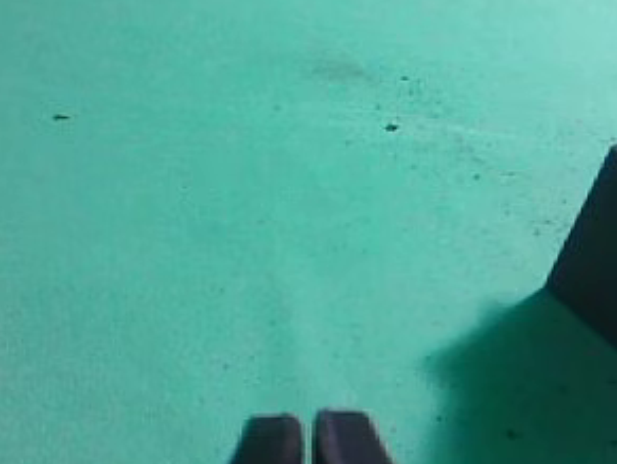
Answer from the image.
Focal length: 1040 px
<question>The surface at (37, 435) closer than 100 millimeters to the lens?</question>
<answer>No</answer>
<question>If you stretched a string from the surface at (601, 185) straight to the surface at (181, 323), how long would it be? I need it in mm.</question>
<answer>133 millimeters</answer>
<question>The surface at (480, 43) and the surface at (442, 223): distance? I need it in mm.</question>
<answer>136 millimeters</answer>
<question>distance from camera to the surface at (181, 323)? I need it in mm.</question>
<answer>310 millimeters</answer>
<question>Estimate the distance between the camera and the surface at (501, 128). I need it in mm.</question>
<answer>426 millimeters</answer>
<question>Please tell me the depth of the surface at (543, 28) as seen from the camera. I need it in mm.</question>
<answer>496 millimeters</answer>
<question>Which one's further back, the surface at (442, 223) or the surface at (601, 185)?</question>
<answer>The surface at (442, 223)</answer>
